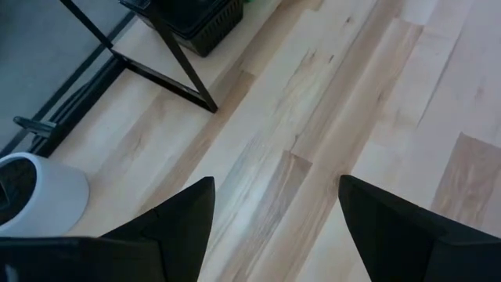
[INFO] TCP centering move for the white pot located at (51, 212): left by 25.5 centimetres, then down by 12.7 centimetres
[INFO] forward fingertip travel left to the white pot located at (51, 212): 16.0 centimetres
